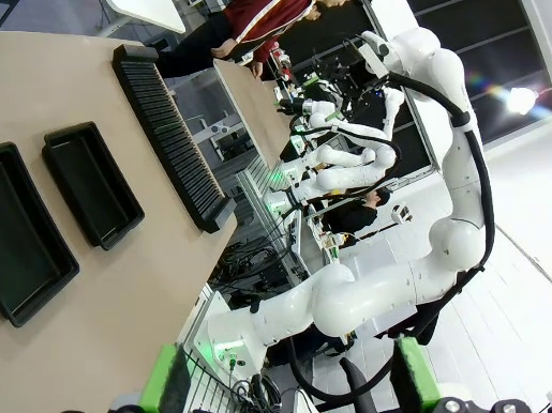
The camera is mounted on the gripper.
* **camera range to the surface at x=263, y=233:** 232 cm.
* **closest between the surface at x=504, y=346 and the surface at x=520, y=227:** The surface at x=504, y=346.
* **true distance the surface at x=302, y=43 to the surface at x=520, y=319:** 353 cm.
